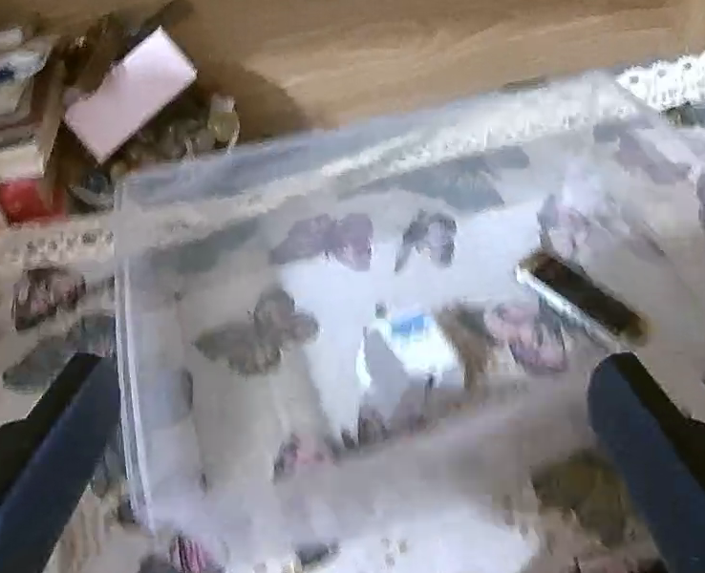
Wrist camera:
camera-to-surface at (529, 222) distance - 317 millimetres
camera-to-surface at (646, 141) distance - 265 millimetres
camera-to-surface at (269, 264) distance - 307 millimetres
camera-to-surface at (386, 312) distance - 281 millimetres
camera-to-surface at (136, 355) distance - 181 millimetres
